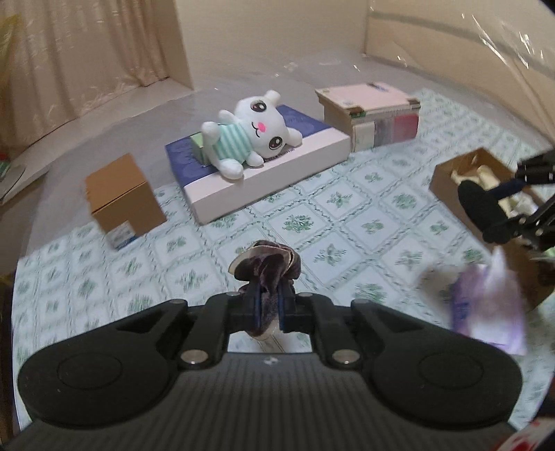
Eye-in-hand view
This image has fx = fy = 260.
Prompt: Depth reading at the spot at (327, 263)?
Response: I'd estimate 38.4 centimetres.

Prompt: distance the spot at (179, 82) and the spot at (224, 160)
Response: The distance is about 122.0 centimetres.

Prompt: Judging from the image, how far is the velvet scrunchie at (265, 265) from the tablecloth at (312, 221)?
Response: 29.8 centimetres

Prompt: Find the depth of the velvet scrunchie at (265, 265).
Response: The camera is 15.9 centimetres from the velvet scrunchie at (265, 265).

Prompt: Let me know how far beyond the spot at (466, 221) the spot at (342, 33) sits along the viewing direction.
Response: 89.8 centimetres.

